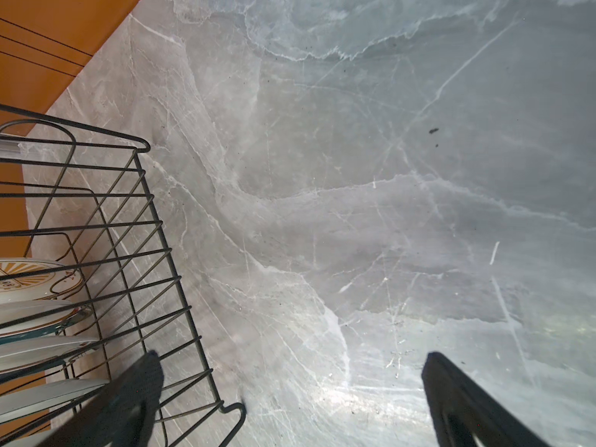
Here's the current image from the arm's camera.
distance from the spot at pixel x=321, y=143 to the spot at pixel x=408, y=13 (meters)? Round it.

Approx. 0.08 m

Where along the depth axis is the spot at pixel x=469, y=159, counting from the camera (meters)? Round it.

Approx. 0.14 m

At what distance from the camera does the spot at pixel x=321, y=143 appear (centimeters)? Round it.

Approx. 18 cm

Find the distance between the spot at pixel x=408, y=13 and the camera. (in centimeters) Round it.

Approx. 15 cm

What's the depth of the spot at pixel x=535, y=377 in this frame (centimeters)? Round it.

Approx. 13 cm

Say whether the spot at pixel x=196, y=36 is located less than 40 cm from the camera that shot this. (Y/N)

Y

